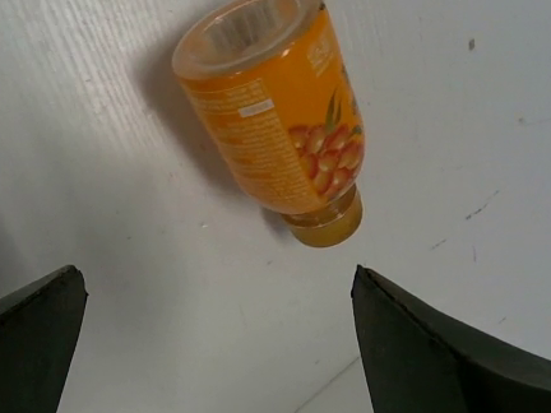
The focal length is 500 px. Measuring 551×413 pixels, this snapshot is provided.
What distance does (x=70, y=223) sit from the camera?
0.220m

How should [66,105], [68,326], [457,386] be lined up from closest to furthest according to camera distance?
[457,386], [68,326], [66,105]

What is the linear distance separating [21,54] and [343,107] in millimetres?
131

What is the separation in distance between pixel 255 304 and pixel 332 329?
2.43 inches

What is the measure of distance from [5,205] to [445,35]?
253mm

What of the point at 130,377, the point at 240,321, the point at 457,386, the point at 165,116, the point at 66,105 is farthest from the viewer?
the point at 240,321

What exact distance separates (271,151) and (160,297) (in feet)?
0.348

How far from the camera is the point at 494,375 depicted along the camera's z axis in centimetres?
7.2

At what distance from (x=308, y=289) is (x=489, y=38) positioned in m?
0.188

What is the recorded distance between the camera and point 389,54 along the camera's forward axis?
0.925 feet

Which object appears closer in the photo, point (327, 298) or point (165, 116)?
point (165, 116)

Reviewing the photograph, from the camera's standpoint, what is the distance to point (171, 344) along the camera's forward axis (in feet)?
0.858

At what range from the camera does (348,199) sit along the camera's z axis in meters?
0.240

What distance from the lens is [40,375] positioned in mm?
112

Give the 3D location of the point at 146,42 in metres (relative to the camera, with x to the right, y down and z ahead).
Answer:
(-0.057, -0.072, 0.217)

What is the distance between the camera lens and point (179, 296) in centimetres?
25.6

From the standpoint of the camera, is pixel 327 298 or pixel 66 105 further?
pixel 327 298

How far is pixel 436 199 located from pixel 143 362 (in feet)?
0.678

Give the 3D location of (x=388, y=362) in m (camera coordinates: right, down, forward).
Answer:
(0.025, 0.035, 0.113)

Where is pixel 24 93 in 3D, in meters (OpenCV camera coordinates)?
(-0.103, -0.046, 0.199)

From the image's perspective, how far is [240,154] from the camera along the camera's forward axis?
199 millimetres

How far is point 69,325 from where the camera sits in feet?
0.432

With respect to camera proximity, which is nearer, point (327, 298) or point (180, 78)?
point (180, 78)
